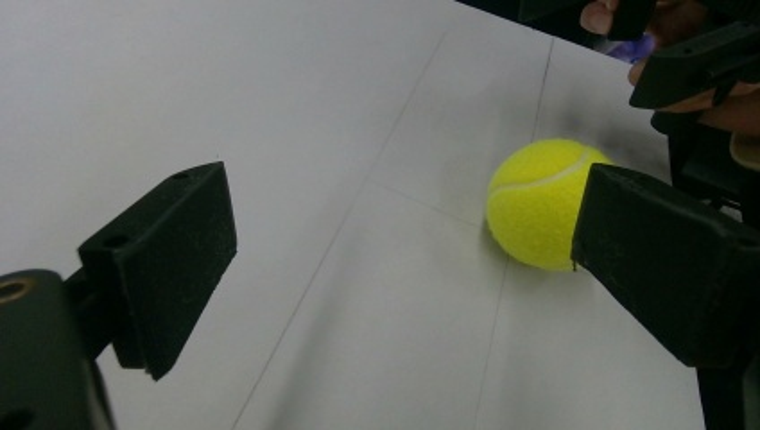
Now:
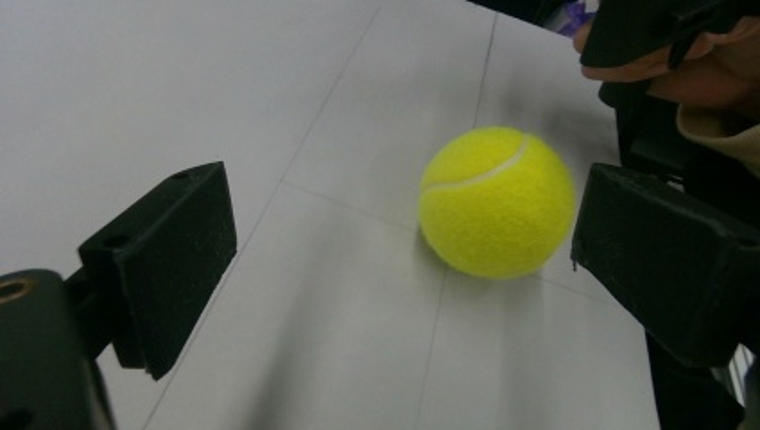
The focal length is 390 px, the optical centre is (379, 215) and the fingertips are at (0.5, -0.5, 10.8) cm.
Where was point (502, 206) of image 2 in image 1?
[565, 205]
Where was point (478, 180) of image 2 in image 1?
[545, 182]
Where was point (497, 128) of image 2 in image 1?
[560, 139]
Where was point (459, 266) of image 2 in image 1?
[521, 257]
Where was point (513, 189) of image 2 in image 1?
[575, 190]
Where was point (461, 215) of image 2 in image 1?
[528, 211]
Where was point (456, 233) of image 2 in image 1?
[522, 226]
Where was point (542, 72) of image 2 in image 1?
[598, 95]
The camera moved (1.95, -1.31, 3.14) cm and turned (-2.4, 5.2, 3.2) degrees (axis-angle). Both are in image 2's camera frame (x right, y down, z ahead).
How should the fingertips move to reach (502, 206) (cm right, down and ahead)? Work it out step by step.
Same point in image 1: (565, 205)
Lens distortion: small
With the camera's turn undone = (565, 205) rotated by (2.4, -5.2, -3.2) degrees = (522, 180)
Disparity in y = 180 - 206 = -26 px
Pixels from centre = 180 - 215 = -35 px
Depth = (focal length × move down - pixels from centre × move ahead) / disparity = (390 × (-1.31) - (-35) × 3.14) / (-26) = (-510.9 - (-109.9)) / (-26) = -401 / (-26) = 15.4 cm
Right of the camera = (x - centre x) × depth / focal length = (502 - 379) × 15.4 / 390 = 4.9 cm
Down from the camera = (y - centre y) × depth / focal length = (206 - 215) × 15.4 / 390 = -0.4 cm
From the fingertips = (right, down, depth) - fingertips = (4.9, -0.4, 15.4) - (0.5, -0.5, 10.8) = (4.4, 0.1, 4.6) cm
Between the fingers? no
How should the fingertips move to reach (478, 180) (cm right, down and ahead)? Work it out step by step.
Same point in image 1: (545, 182)
Lens distortion: small
With the camera's turn undone = (545, 182) rotated by (2.4, -5.2, -3.2) degrees = (503, 159)
Disparity in x = 503 - 478 = 25 px
Pixels from centre = 503 - 379 = 124 px
Depth = (focal length × move right - pixels from centre × move ahead) / disparity = (390 × 1.95 - 124 × 3.14) / 25 = (760.5 - 389.36) / 25 = 371.14 / 25 = 14.8 cm
Right of the camera = (x - centre x) × depth / focal length = (478 - 379) × 14.8 / 390 = 3.8 cm
Down from the camera = (y - centre y) × depth / focal length = (180 - 215) × 14.8 / 390 = -1.3 cm
From the fingertips = (right, down, depth) - fingertips = (3.8, -1.3, 14.8) - (0.5, -0.5, 10.8) = (3.3, -0.8, 4.0) cm
Between the fingers? no
